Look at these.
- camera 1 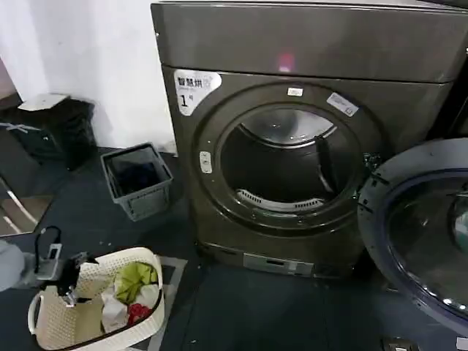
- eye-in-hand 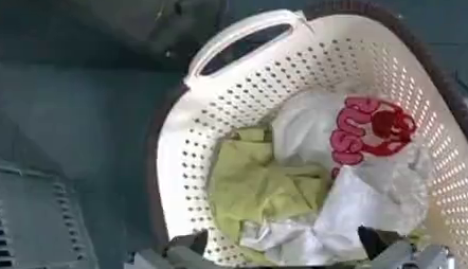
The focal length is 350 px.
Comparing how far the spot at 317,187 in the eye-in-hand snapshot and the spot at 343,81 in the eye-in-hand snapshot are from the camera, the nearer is the spot at 317,187 in the eye-in-hand snapshot.
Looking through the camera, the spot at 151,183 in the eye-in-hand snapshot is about 51.7 centimetres away.
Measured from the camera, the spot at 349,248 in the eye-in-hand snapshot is 43.5 centimetres away.
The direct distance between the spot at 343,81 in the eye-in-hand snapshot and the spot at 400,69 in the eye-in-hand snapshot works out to 14.6 centimetres.
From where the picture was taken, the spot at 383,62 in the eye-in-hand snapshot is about 44.2 centimetres away.
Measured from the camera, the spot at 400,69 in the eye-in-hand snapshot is 40.9 centimetres away.
